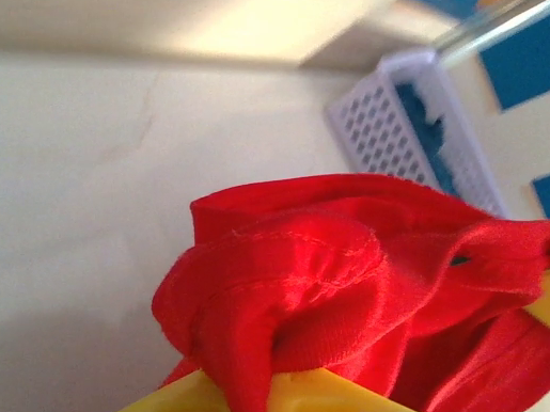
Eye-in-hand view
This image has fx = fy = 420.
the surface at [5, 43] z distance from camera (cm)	23.4
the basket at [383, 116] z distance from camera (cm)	45.9
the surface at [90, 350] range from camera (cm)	21.4
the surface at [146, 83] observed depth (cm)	30.5
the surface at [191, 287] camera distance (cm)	7.2
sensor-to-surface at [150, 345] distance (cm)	24.1
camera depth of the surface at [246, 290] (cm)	6.9
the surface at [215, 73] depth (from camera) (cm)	36.8
